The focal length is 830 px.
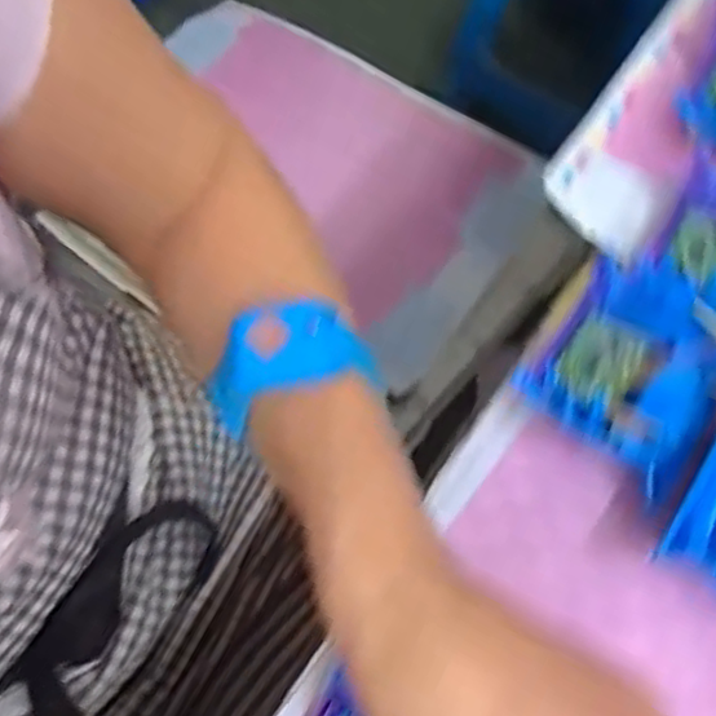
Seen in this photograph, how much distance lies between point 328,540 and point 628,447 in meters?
0.15

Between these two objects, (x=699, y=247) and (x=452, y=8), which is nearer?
(x=699, y=247)

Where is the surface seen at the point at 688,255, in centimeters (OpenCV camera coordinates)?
(15.5, -4.8, 38.6)

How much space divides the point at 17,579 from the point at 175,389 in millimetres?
158

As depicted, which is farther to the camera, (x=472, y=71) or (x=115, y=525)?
(x=472, y=71)

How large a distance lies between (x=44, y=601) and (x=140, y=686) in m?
0.11

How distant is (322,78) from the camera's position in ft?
3.38

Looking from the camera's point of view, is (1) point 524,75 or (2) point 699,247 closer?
(2) point 699,247

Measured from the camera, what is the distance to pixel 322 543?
241 millimetres

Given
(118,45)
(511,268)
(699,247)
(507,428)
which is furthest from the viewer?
(511,268)

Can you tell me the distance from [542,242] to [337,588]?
2.395 ft

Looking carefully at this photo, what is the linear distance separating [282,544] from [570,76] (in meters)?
0.94

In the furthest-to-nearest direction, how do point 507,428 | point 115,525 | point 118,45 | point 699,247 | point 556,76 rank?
point 556,76 > point 115,525 > point 699,247 > point 507,428 > point 118,45

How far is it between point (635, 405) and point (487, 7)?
3.431ft

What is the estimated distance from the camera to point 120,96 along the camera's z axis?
0.29 metres

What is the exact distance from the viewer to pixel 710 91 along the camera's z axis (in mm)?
426

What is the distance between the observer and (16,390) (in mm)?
252

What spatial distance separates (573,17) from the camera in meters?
1.14

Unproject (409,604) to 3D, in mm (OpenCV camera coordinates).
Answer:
(14, 69, 231)

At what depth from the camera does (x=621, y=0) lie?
3.505 feet

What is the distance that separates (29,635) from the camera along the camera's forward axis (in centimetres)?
37.4

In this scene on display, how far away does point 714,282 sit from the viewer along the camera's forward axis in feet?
1.20

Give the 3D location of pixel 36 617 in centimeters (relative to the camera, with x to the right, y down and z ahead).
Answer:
(-14.5, 11.7, 37.3)
